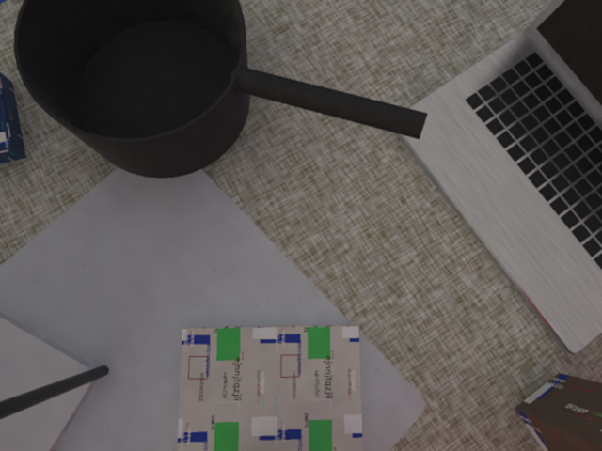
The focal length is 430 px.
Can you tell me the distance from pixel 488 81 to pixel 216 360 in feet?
1.44

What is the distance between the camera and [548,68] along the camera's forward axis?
0.52m

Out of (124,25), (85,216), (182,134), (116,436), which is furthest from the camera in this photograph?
(124,25)

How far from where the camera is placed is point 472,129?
49.6 centimetres

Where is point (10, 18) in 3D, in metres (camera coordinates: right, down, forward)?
(-0.337, -0.241, 0.501)

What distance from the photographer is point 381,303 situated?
46.6cm

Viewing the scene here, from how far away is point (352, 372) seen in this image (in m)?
0.44

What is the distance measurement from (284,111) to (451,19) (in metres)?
0.24

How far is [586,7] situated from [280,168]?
1.212 ft

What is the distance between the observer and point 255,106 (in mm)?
498

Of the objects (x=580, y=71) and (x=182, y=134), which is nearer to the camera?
(x=182, y=134)

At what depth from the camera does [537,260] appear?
1.549 feet

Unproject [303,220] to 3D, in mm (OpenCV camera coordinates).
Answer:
(3, -6, 477)

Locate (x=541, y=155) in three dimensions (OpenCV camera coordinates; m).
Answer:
(0.275, -0.080, 0.494)

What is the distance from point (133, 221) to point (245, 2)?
29.5cm

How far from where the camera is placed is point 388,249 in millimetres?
477

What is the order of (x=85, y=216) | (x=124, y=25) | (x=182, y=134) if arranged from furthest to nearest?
(x=124, y=25) → (x=85, y=216) → (x=182, y=134)

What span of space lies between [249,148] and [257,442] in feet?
1.01

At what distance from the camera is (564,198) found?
486mm

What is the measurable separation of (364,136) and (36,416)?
0.44 metres

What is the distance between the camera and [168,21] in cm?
50.6

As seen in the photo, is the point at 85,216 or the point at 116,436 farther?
the point at 85,216
